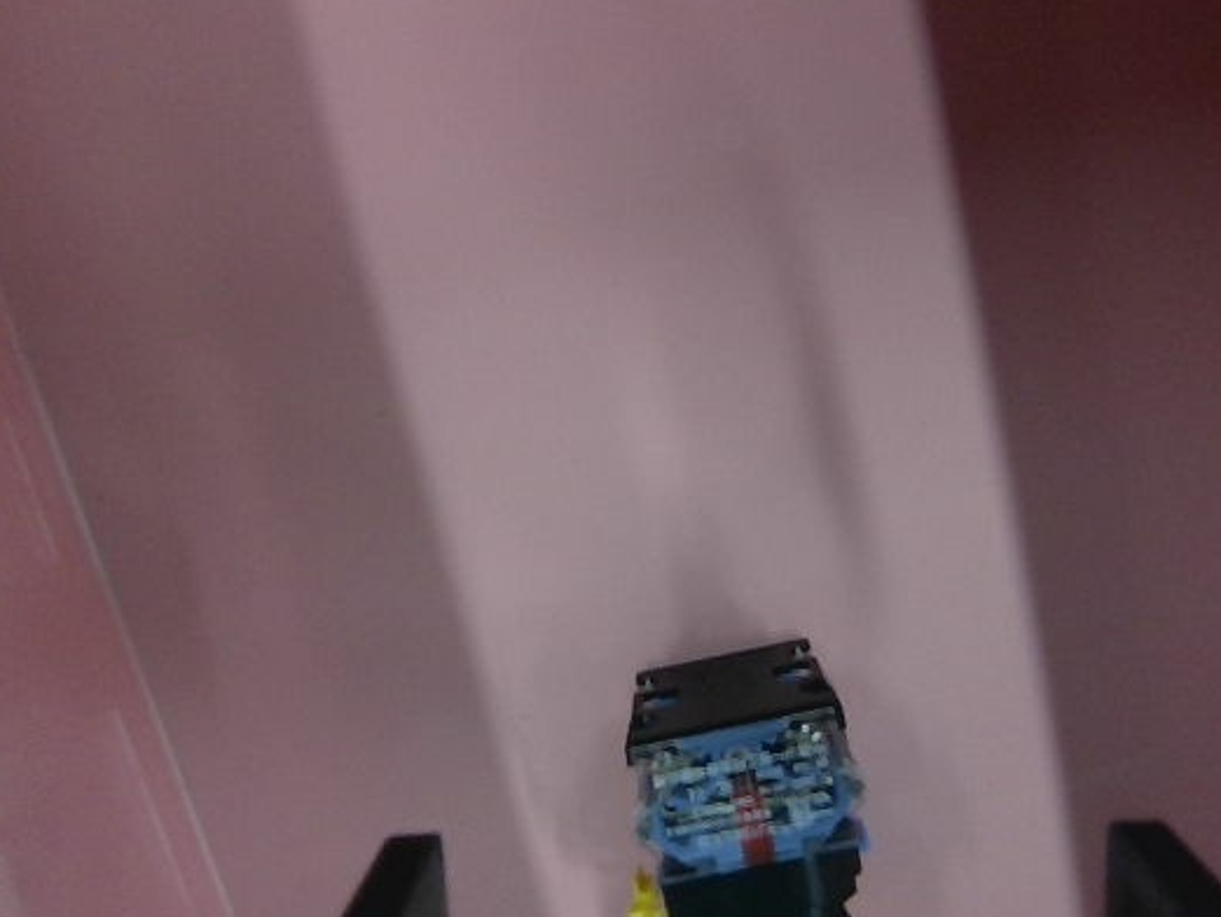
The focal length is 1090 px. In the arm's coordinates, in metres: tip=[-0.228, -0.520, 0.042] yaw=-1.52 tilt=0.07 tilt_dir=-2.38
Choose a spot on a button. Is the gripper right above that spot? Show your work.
Button: pixel (744, 822)
Going straight down, the gripper lands at: (762, 828)
Error right in the image: about -0.003 m
Error up in the image: about 0.001 m
Image right, in the arm's axes = (cos(yaw), sin(yaw)) = (cos(-1.52), sin(-1.52)) = (0.051, -0.999)
Image up, in the arm's axes = (-sin(yaw), cos(yaw)) = (0.999, 0.051)
Move = error right * image right + error up * image up = -0.003 * (0.051, -0.999) + 0.001 * (0.999, 0.051) = (0.001, 0.003) m
Goal = tip + move = (-0.228, -0.520) + (0.001, 0.003) = (-0.227, -0.517) m
Length of the move = sqrt(0.001^2 + 0.003^2) = 0.003 m
Lined up (within 0.02 m)? 0.003 < 0.02, so yes
